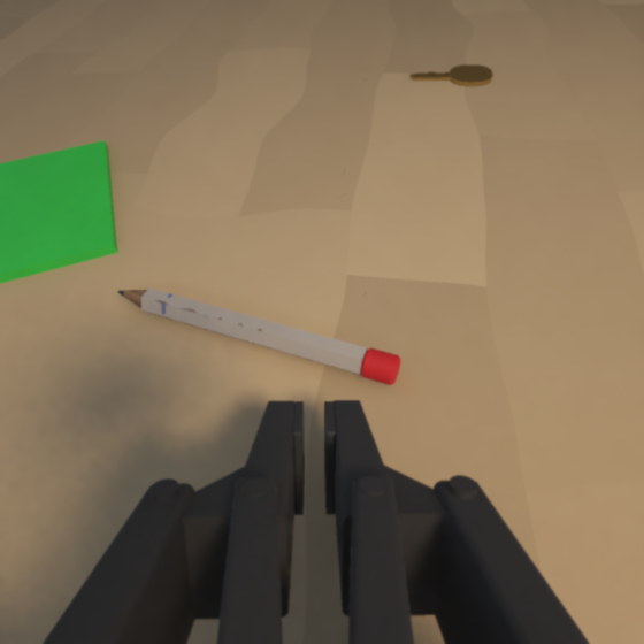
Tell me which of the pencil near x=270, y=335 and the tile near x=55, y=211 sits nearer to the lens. The pencil.
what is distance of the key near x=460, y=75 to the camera 29.3 centimeters.
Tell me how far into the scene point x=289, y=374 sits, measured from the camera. 15.7 centimeters.
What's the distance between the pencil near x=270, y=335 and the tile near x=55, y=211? 13.9 centimeters.
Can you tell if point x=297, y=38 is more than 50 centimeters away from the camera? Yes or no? No.
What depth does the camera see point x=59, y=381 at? 16.1 centimeters.
